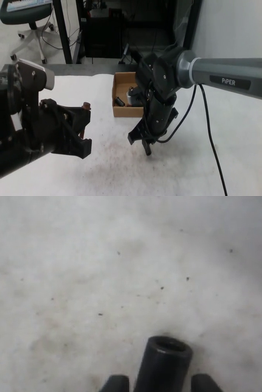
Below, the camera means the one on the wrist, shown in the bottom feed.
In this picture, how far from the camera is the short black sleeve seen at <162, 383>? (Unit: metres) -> 0.131 m.
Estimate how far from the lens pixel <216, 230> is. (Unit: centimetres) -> 13.4 cm.
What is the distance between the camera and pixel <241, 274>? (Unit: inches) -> 5.3 in.
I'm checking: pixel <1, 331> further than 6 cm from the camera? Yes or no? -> Yes.
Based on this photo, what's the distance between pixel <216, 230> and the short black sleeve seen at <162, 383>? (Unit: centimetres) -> 6.0 cm.
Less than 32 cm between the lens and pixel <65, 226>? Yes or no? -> Yes.
